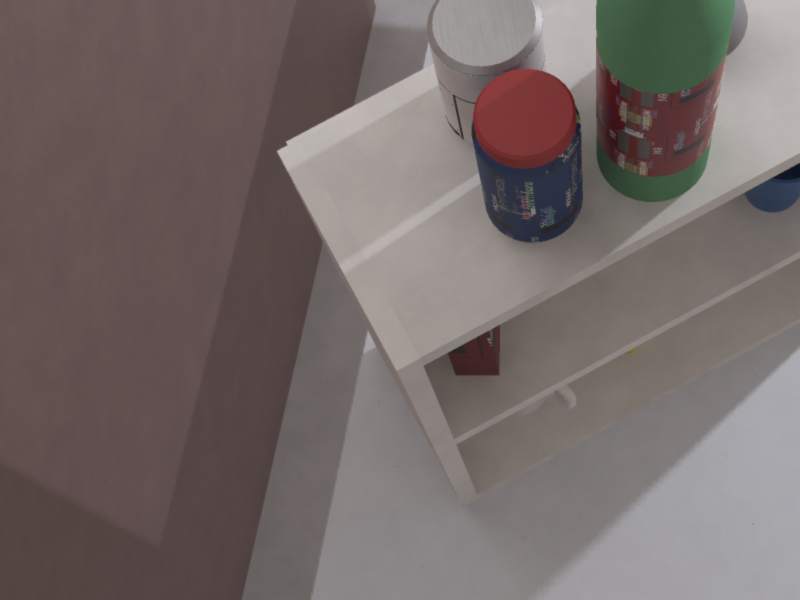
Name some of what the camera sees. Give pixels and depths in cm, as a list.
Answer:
- can [481,49]: 81.9 cm

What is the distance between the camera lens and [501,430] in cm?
130.2

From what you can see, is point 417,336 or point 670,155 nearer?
point 670,155

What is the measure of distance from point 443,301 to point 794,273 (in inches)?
22.42

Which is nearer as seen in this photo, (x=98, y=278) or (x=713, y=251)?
(x=713, y=251)

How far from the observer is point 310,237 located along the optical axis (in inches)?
80.79

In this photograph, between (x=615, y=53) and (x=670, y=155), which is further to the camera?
(x=670, y=155)

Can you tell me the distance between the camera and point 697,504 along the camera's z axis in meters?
1.267

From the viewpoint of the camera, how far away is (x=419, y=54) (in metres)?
2.226

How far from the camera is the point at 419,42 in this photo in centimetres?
223.4

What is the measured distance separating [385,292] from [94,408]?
1.812 feet

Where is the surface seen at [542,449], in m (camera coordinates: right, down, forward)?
(0.141, 0.148, 1.289)

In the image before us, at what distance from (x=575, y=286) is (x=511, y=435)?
0.799ft

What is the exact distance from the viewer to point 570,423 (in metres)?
1.294

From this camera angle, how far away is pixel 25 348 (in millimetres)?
1173

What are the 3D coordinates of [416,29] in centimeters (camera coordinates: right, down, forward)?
(2.8, -46.6, 224.3)

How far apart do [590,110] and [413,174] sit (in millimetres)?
132

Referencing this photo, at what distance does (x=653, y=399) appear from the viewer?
1.296m
